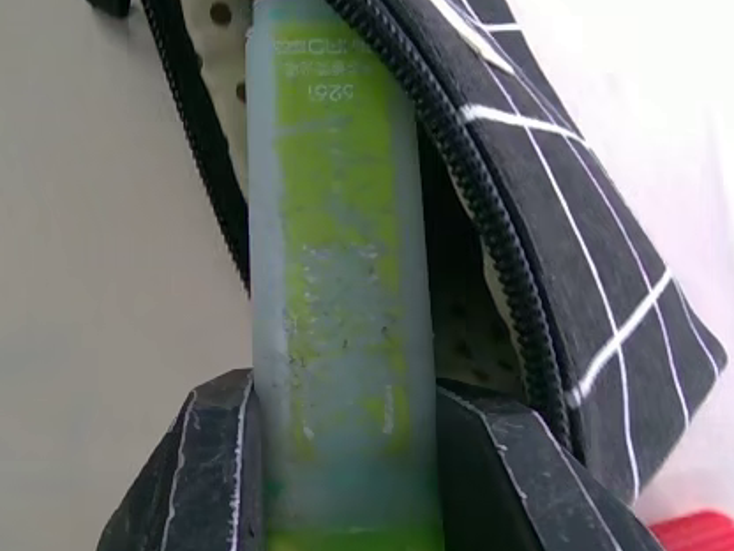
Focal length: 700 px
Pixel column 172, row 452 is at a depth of 0.071 meters.
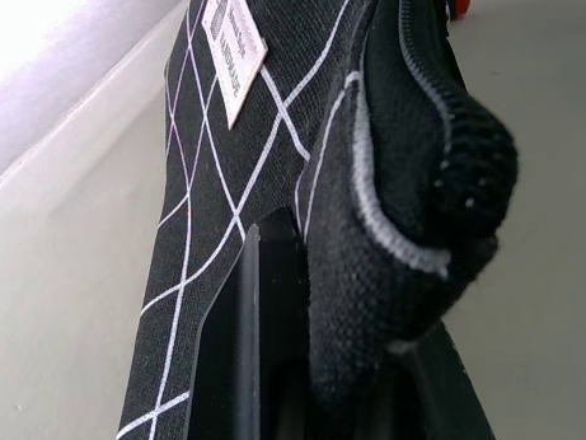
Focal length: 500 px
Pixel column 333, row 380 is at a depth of 0.063 meters.
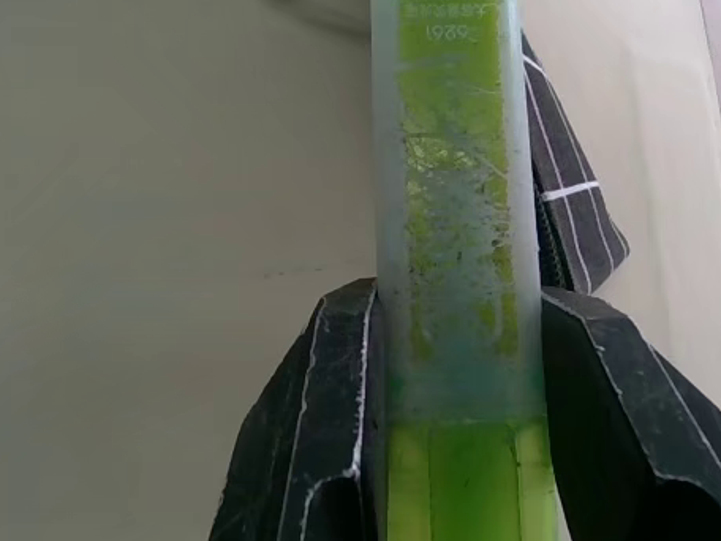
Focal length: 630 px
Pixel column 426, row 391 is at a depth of 0.085 meters.
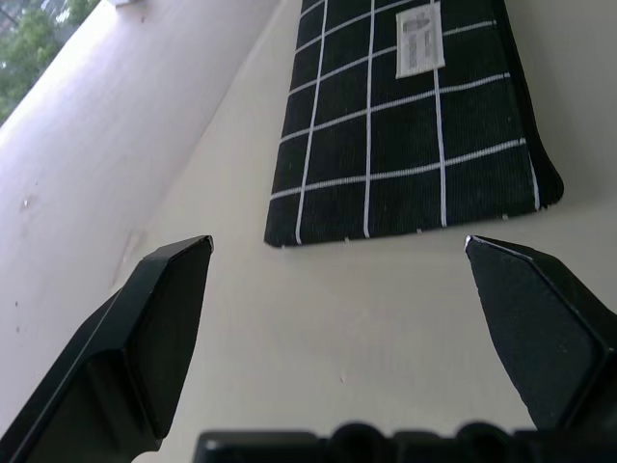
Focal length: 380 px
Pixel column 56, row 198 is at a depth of 0.325 meters.
